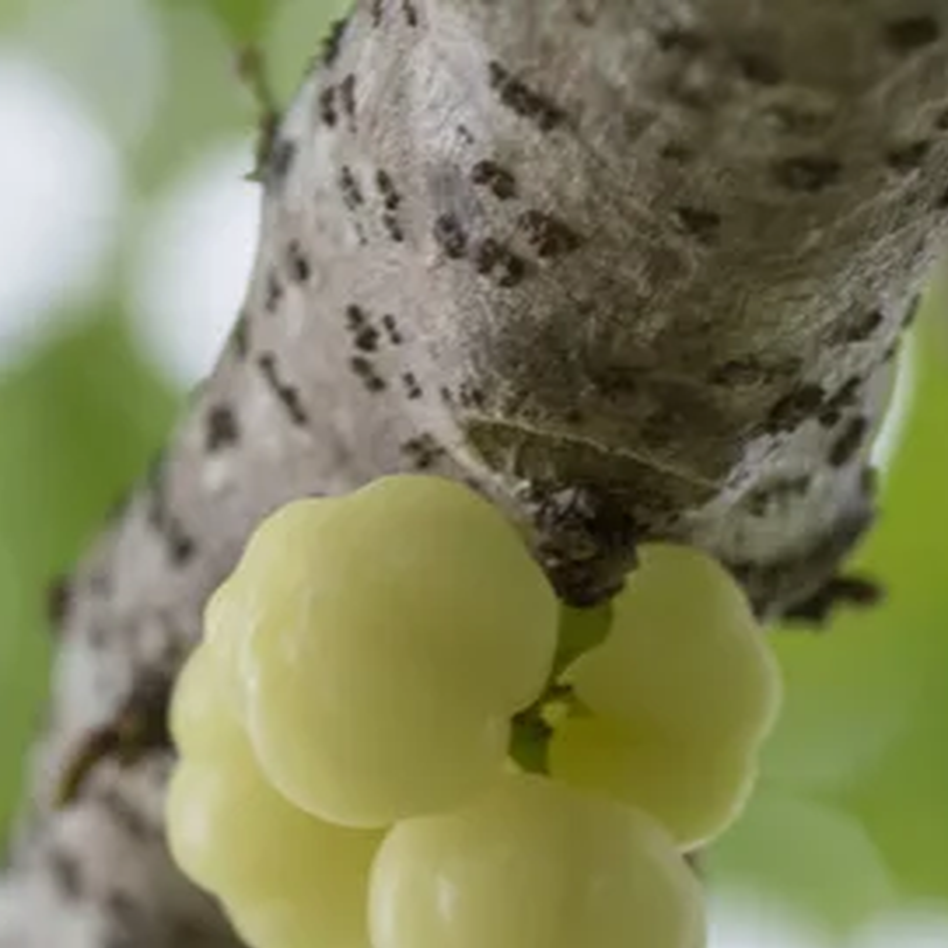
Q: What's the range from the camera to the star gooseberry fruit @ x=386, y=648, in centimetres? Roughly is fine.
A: about 17 centimetres
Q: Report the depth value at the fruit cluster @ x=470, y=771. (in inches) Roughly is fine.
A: about 7 inches
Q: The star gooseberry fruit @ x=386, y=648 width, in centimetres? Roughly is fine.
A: about 2 centimetres
